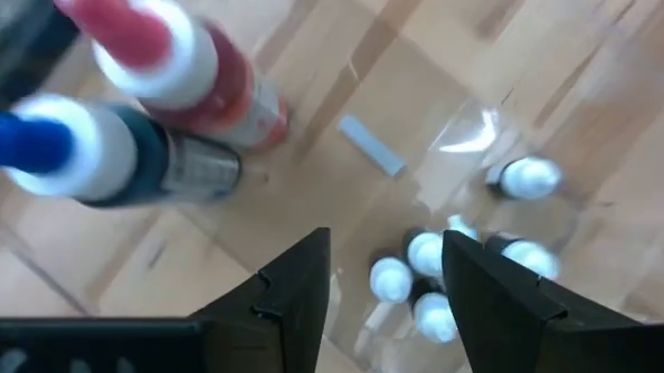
<question>To line the hand up with the small white-capped bottle at <528, 252>, how far left or right, and how far up or down?
A. right by 5.8 centimeters and up by 2.1 centimeters
B. right by 5.8 centimeters and down by 2.1 centimeters
C. left by 5.8 centimeters and down by 2.1 centimeters
D. left by 5.8 centimeters and up by 2.1 centimeters</question>
<answer>B</answer>
<question>Where is the tiny white-capped bottle at <525, 180> vertically relative to where my hand is pointing, in the wrist camera image?</question>
<answer>Up by 0.7 centimeters.</answer>
<question>Relative to my fingertips, how far to the side is the tiny white-capped bottle at <525, 180>?
A. right by 5.6 centimeters
B. left by 5.6 centimeters</question>
<answer>A</answer>
